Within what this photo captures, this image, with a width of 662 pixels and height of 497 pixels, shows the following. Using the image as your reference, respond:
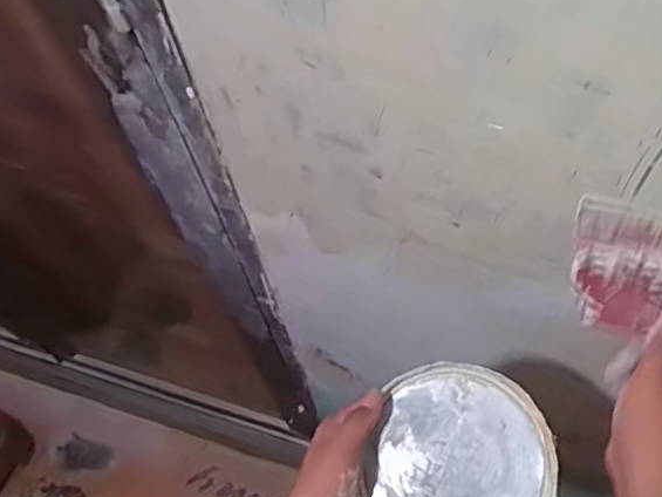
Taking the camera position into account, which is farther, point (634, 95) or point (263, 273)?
point (263, 273)

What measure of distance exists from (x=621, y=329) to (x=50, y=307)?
77.38 inches

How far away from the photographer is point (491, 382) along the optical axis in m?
0.499

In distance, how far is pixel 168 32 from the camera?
1.487 ft

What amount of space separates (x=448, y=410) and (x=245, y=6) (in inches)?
12.87

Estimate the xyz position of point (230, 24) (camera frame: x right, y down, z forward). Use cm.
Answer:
(-6.3, -14.3, 42.4)

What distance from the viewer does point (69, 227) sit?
1954 millimetres

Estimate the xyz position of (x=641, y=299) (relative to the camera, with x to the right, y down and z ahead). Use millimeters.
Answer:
(231, 38, 467)

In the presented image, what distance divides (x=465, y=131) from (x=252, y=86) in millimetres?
157

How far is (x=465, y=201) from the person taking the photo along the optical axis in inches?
19.62

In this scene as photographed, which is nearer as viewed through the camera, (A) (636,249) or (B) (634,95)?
(B) (634,95)

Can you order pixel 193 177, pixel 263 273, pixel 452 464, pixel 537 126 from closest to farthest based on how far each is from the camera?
pixel 537 126 < pixel 452 464 < pixel 193 177 < pixel 263 273

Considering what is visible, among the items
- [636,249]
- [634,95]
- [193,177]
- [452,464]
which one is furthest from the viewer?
[193,177]

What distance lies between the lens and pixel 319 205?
57.4cm

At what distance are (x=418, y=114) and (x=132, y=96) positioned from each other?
255 millimetres

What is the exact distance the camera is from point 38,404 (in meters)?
1.961

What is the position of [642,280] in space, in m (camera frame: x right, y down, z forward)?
(0.228, 0.023, 0.461)

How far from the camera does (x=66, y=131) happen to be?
178.4cm

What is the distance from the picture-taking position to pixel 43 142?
1776mm

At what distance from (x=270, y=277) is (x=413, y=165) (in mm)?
315

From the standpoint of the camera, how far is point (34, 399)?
1960mm

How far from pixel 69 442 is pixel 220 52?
69.17 inches

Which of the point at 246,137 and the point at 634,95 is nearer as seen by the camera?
the point at 634,95
